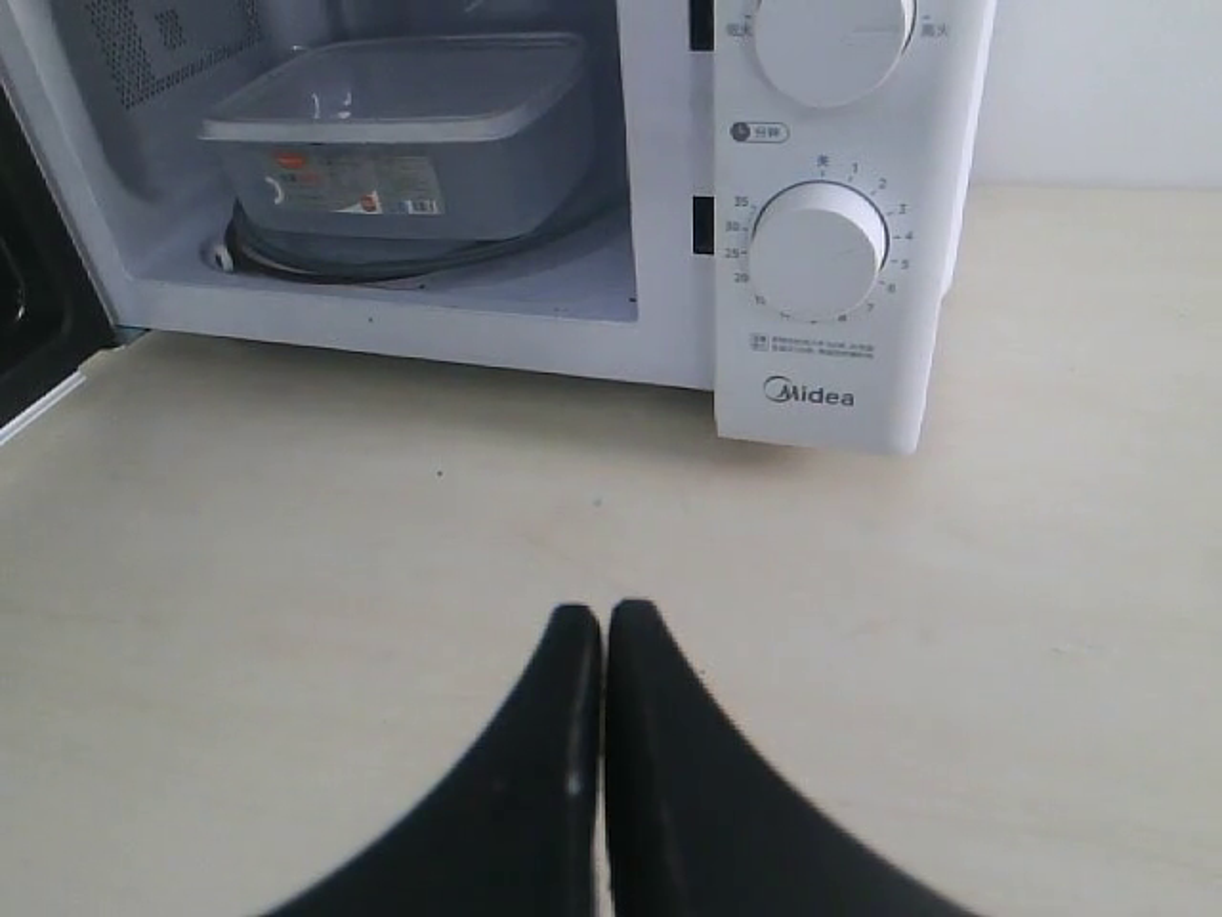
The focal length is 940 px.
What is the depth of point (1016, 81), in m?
0.57
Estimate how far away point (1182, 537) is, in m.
0.35
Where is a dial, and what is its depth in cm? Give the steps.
Pixel: (820, 251)
Opposite edges: (799, 322), (837, 182)
Size in the image = √((837 − 799)² + (322 − 182)²) = 145 px
Physical size ≈ 4.9 cm
Depth = focal length × physical size ÷ size in the image = 940 × 4.9 ÷ 145 = 31.8 cm
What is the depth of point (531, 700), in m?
0.09
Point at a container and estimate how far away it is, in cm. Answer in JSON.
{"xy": [401, 134], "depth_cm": 43.0}
